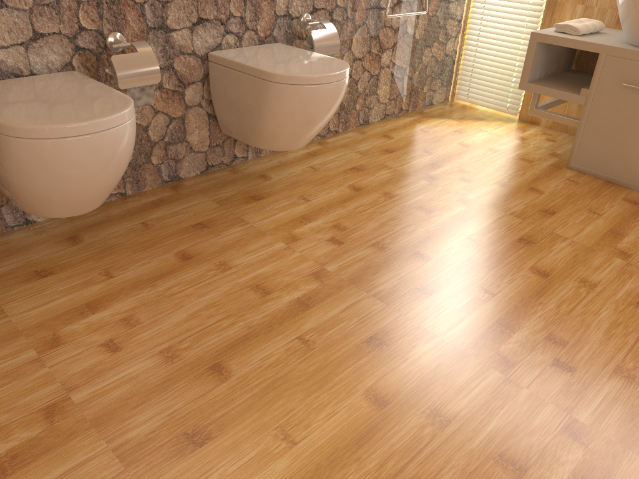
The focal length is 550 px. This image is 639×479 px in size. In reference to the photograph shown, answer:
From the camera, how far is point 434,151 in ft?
9.03

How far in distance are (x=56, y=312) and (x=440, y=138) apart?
2088 millimetres

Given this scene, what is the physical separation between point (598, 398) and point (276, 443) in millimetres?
794

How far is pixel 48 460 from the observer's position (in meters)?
1.13

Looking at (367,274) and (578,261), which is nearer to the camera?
(367,274)

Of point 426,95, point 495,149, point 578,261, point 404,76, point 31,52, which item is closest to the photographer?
point 31,52

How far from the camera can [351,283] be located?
5.67 ft

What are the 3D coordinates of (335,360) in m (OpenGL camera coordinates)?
(0.04, -0.31, -1.43)

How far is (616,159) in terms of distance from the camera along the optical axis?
2.48 m

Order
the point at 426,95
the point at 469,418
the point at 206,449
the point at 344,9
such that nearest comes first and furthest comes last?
the point at 206,449 → the point at 469,418 → the point at 344,9 → the point at 426,95

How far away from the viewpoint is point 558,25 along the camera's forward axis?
2562 mm

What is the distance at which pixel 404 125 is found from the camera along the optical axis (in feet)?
10.1

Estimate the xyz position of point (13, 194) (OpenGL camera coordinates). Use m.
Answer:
(-0.86, 0.13, -1.56)

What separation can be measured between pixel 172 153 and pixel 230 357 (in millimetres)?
1082

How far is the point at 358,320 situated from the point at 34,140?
965 millimetres

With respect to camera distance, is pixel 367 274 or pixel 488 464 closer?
pixel 488 464

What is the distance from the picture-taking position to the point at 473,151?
9.14 feet

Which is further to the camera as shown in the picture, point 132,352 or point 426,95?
point 426,95

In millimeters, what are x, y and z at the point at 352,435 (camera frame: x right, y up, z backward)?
(72, -434, -1223)

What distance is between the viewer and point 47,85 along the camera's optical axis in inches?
65.0

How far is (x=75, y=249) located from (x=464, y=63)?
2.57 metres

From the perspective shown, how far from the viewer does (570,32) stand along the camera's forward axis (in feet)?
8.30

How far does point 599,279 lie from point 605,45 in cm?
114
